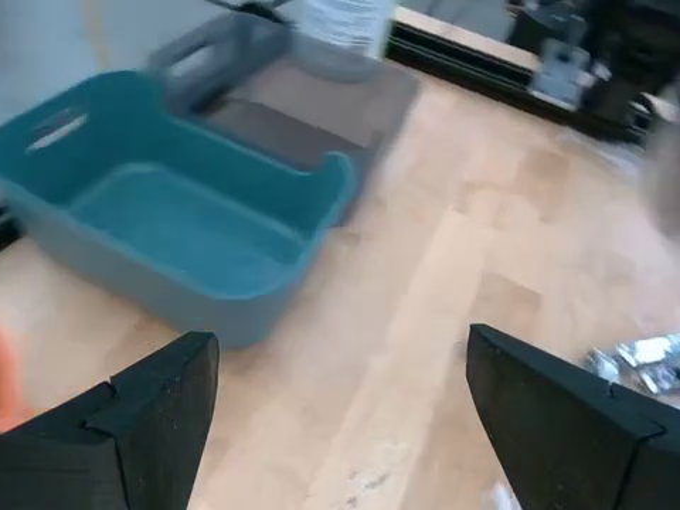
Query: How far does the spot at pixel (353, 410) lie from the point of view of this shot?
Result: 273 millimeters.
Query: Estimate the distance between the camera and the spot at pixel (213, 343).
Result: 96 millimeters.
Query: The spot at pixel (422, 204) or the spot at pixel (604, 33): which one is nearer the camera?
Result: The spot at pixel (422, 204).
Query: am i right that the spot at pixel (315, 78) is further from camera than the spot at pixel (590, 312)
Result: Yes.
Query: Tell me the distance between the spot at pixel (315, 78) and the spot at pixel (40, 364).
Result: 392 millimeters.
